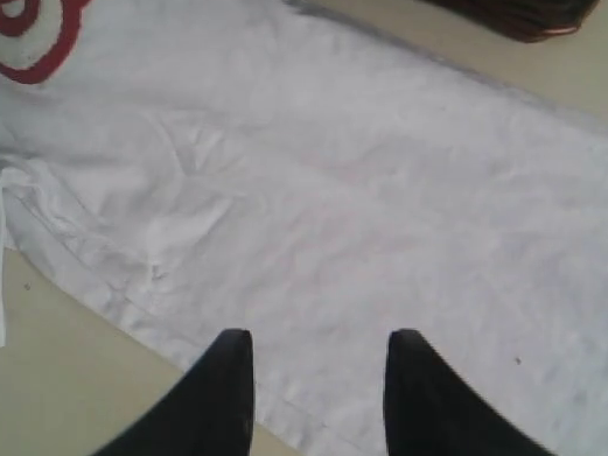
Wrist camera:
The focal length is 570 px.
The depth of pixel 98,351 is 34.3 cm.
As far as I can tell, pixel 565,350 is 30.5 cm from the camera.
The distance between the lens and pixel 131,93 is 36.8 cm.
